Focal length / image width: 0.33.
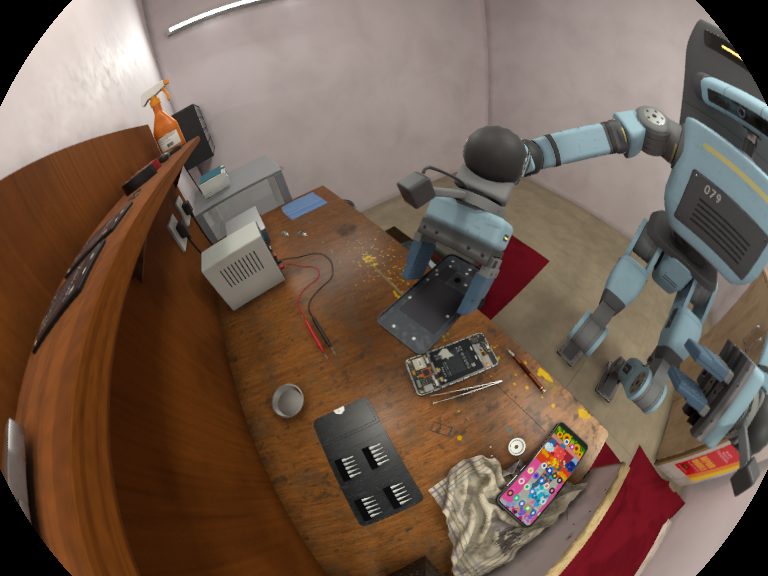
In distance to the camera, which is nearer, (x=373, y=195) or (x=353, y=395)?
(x=353, y=395)

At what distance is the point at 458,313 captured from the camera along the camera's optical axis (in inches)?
12.09

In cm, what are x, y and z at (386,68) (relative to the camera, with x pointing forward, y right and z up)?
(142.7, 1.9, 164.8)

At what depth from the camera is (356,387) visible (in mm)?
417

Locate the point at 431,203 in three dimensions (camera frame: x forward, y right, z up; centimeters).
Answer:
(28.5, 5.5, 9.9)

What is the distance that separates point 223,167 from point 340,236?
687 millimetres

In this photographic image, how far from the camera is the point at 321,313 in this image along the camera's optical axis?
53.3 centimetres

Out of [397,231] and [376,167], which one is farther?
[376,167]

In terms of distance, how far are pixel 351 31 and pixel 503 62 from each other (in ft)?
5.130

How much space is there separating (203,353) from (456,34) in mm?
2776

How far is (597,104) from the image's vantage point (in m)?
1.181

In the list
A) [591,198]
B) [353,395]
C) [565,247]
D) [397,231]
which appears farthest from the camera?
[591,198]

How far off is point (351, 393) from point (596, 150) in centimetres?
76.7

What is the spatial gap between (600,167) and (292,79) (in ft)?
8.307

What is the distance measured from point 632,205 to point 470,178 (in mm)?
2435

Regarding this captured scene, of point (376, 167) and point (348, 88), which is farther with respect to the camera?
point (376, 167)

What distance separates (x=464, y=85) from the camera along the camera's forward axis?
1.837m

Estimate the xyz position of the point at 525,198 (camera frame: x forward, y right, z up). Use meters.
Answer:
(2.060, 1.334, 0.844)

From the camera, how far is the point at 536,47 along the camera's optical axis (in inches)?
49.21

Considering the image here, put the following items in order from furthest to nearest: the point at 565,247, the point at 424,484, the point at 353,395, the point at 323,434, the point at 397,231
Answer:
the point at 565,247 → the point at 397,231 → the point at 353,395 → the point at 323,434 → the point at 424,484

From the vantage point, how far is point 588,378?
97.5 cm

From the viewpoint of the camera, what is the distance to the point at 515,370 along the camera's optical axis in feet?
1.285

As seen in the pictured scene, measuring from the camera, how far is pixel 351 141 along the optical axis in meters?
1.708
